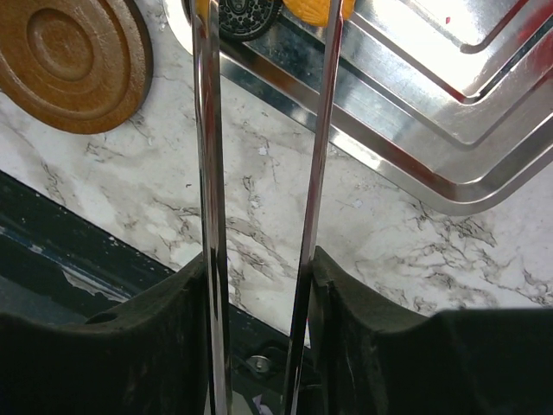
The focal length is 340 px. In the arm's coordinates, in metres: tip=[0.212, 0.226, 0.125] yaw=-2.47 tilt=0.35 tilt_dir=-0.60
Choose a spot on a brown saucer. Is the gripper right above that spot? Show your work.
Brown saucer: at (78, 62)
Spot straight below the gripper: (282, 154)
Gap right in the image ≈ -0.130 m
Gap up in the image ≈ 0.061 m
Image right, in the arm's axes = (cos(yaw), sin(yaw)) = (cos(-2.47), sin(-2.47)) = (-0.783, -0.622)
Image up, in the arm's axes = (-sin(yaw), cos(yaw)) = (0.622, -0.783)
Move = gap right × image right + gap up × image up = -0.130 × (-0.783, -0.622) + 0.061 × (0.622, -0.783) = (0.140, 0.033) m
New position = tip + move = (0.212, 0.226) + (0.140, 0.033) = (0.352, 0.259) m
Length of the move = √(0.140² + 0.033²) = 0.144 m
Lined up (within 0.02 m)? 0.144 ≥ 0.02, so no
